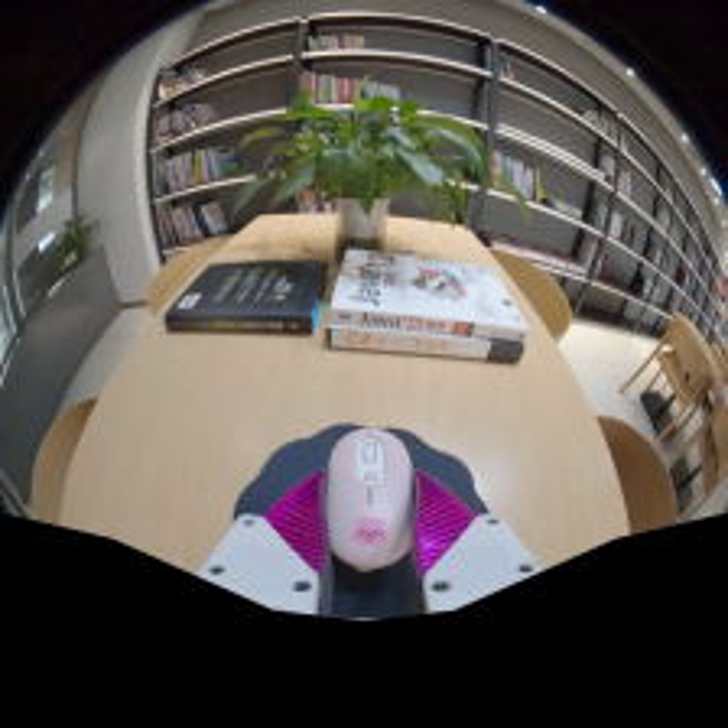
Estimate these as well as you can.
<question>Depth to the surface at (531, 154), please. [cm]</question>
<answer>129.4 cm</answer>
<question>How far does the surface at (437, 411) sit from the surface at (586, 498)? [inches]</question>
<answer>8.5 in</answer>
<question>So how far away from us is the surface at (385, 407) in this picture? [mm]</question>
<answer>300 mm</answer>
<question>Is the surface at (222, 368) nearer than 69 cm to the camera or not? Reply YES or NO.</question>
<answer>YES</answer>
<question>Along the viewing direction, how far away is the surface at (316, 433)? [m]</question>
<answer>0.269 m</answer>
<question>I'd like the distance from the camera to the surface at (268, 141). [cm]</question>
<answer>139.6 cm</answer>
